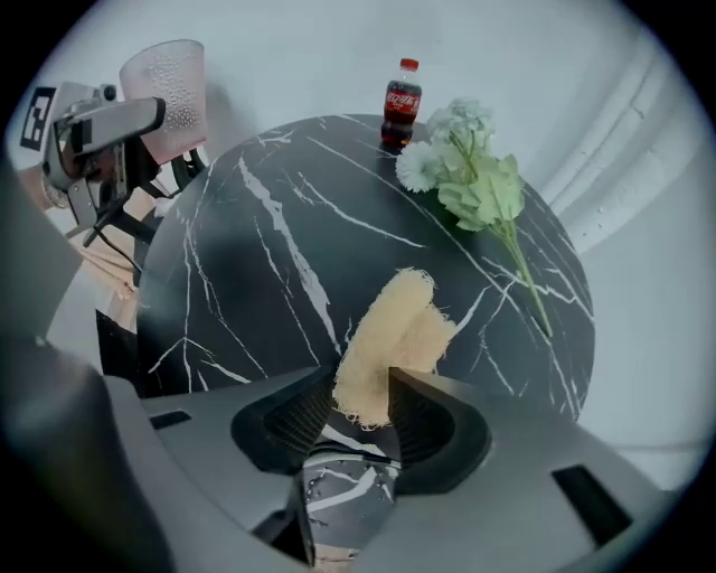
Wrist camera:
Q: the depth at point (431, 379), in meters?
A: 0.074m.
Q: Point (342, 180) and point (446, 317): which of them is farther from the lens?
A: Point (342, 180).
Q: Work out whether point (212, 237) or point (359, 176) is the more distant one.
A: Point (359, 176).
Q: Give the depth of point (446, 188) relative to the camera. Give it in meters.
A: 0.156m.
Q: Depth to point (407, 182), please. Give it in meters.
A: 0.189m.
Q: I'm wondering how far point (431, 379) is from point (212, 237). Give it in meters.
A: 0.249m.
